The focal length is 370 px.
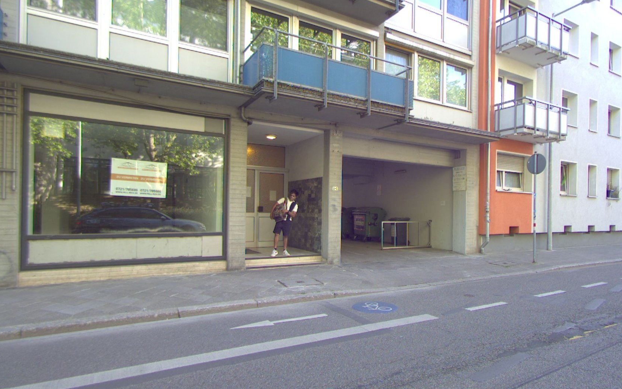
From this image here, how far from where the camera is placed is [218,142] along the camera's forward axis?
8.85m

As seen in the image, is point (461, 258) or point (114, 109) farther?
point (461, 258)

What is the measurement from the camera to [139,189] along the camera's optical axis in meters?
7.57

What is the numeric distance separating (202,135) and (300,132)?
2.67 meters

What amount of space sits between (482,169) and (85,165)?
16988 millimetres

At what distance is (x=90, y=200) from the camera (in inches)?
754

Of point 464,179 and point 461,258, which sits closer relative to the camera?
point 461,258

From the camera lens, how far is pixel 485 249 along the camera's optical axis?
40.2 ft

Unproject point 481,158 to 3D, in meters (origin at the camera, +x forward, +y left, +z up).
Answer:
(12.10, -5.72, 1.16)

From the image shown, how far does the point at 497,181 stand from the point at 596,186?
643cm

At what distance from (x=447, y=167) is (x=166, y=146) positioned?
9106 millimetres

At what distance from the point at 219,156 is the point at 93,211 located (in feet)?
45.1

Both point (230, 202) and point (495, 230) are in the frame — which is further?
point (495, 230)

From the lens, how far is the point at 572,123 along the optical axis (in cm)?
1489

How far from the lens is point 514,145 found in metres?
12.9

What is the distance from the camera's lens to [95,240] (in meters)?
7.15

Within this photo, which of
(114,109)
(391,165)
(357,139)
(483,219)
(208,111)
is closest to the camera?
(114,109)

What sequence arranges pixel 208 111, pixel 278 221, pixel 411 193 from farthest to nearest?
pixel 411 193
pixel 278 221
pixel 208 111

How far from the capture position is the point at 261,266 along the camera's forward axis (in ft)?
28.0

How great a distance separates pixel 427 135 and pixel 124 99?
818cm

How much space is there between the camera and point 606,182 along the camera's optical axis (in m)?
16.6

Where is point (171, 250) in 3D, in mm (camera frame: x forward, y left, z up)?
(7793, 2936, -1127)

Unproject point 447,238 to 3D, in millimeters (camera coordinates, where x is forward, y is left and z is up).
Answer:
(12639, -4812, -1500)
